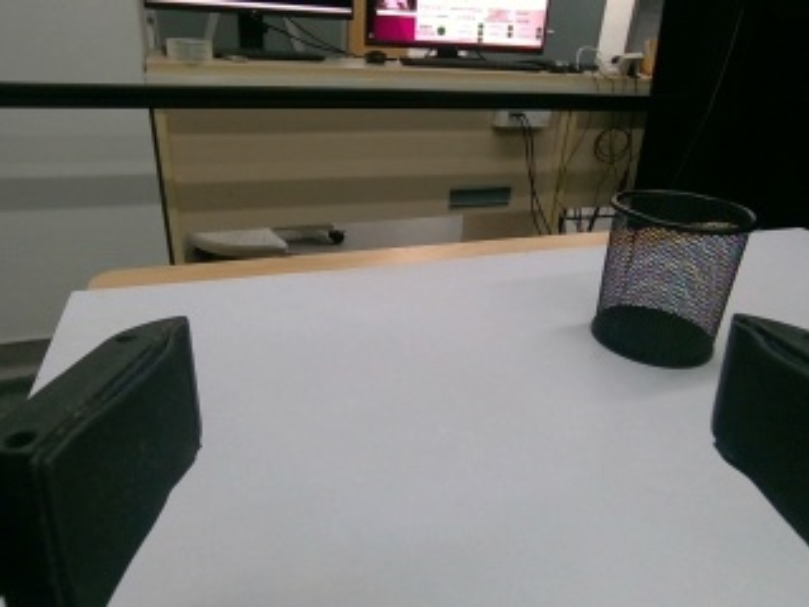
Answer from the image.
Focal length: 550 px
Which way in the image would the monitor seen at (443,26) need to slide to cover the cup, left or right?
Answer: Right.
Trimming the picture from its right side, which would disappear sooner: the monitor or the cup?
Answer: The cup.
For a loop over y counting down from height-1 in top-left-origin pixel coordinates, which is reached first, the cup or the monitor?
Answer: The cup.
